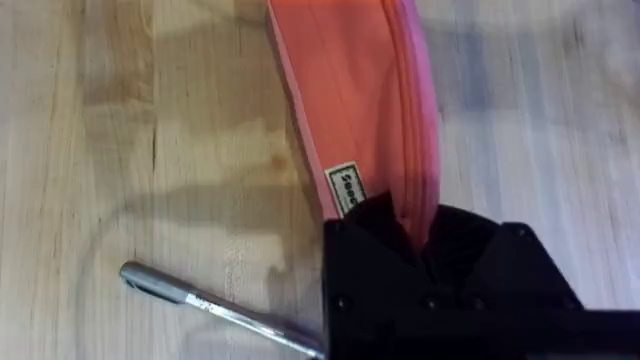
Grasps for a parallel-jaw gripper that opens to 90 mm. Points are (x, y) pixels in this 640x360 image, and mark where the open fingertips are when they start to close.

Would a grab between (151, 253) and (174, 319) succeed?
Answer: No

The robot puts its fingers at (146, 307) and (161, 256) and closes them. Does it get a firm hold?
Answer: Yes

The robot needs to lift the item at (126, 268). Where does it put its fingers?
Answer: [[163, 333], [197, 251]]

